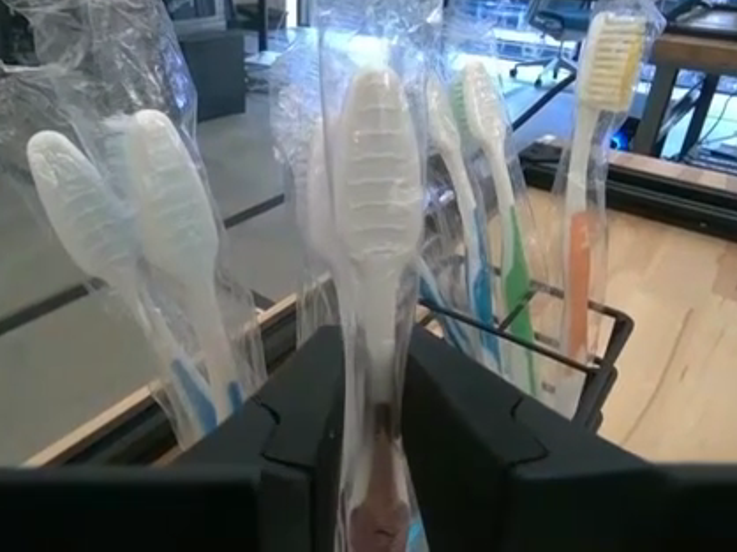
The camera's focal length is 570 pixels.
In the tool frame, the up-or-down offset from the tool line to the wrapped toothbrush at (x=374, y=200) is 3 centimetres up.
